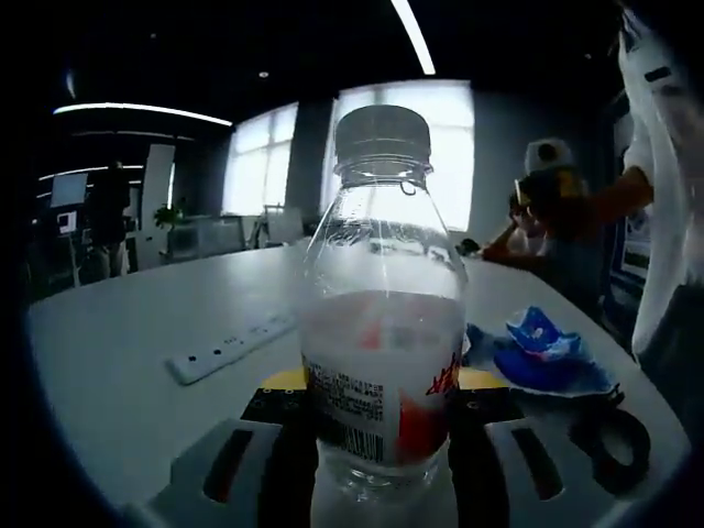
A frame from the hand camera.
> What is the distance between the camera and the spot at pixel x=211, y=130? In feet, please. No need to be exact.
approx. 11ft
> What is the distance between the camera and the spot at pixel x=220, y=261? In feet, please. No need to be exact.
approx. 2ft
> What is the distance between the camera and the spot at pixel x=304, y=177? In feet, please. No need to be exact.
approx. 9ft
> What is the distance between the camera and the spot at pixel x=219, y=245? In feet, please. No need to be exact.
approx. 5ft
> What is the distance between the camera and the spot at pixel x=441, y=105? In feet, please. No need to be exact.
approx. 6ft
